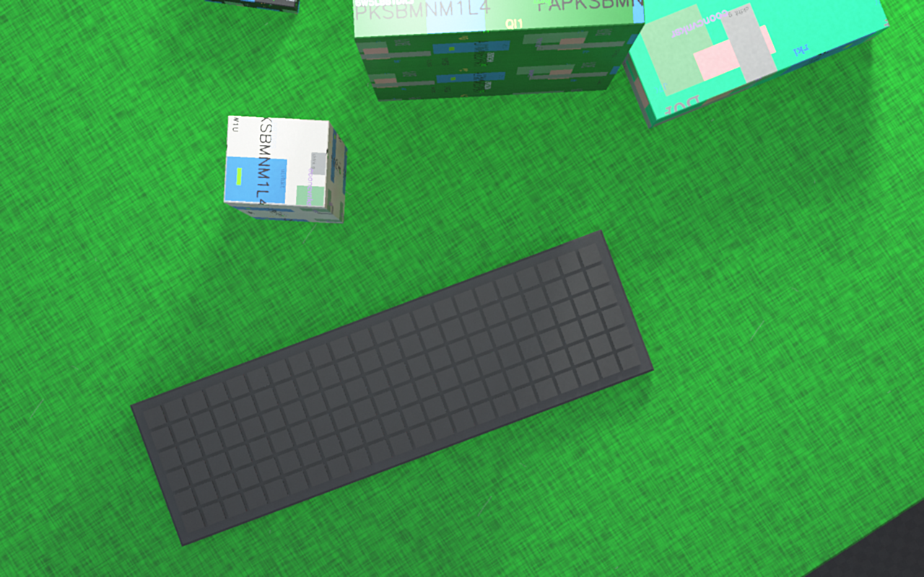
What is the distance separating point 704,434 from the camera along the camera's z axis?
1410mm

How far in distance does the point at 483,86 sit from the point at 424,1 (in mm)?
255

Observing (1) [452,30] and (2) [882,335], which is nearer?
(1) [452,30]

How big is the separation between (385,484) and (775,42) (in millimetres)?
501

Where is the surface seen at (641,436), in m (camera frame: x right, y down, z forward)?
(0.156, 0.129, 1.410)

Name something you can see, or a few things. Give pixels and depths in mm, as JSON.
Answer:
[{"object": "box", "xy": [492, 45], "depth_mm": 1164}]

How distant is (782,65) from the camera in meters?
1.36

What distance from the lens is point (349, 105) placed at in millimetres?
1418

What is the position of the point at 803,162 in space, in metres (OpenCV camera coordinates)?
(0.298, -0.110, 1.415)

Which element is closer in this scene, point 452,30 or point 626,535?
point 452,30

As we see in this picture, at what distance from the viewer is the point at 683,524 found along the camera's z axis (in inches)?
55.43

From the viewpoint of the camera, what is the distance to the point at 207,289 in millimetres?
1414

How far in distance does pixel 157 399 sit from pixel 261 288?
13.1 cm

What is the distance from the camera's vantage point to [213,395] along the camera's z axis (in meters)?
1.40

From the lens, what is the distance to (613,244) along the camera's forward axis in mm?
1414

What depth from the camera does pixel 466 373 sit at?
1.40 meters

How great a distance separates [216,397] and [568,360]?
11.94 inches
